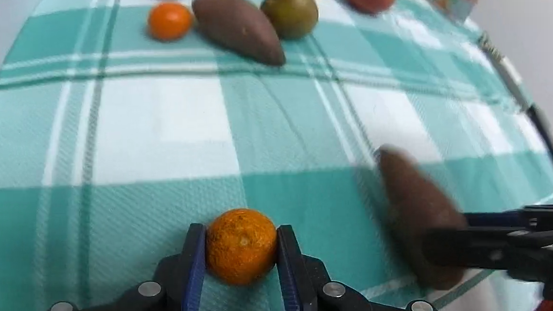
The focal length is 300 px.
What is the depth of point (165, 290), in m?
0.077
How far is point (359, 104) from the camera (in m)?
0.209
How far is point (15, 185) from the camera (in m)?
0.123
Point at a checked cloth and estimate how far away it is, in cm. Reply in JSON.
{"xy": [166, 128], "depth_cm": 16.2}
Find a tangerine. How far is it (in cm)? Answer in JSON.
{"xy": [241, 246], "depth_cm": 10.9}
